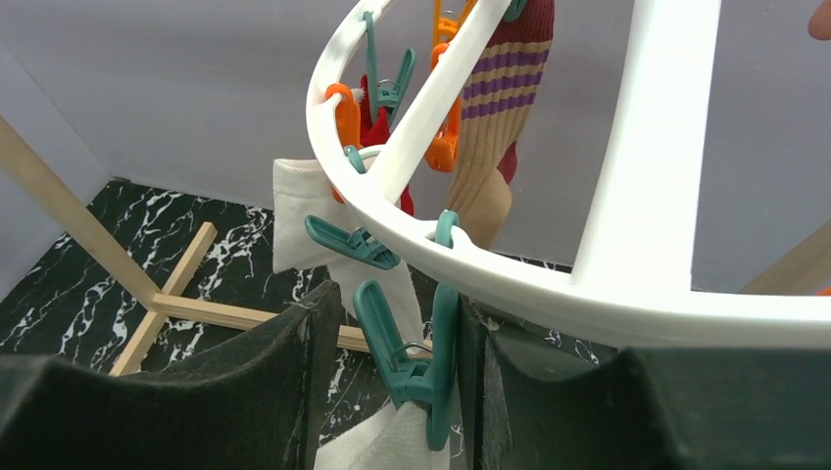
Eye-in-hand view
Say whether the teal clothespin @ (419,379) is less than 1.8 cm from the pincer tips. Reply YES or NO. NO
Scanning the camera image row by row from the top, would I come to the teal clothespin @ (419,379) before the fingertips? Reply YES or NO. NO
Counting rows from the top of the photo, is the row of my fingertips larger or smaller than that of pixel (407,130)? larger
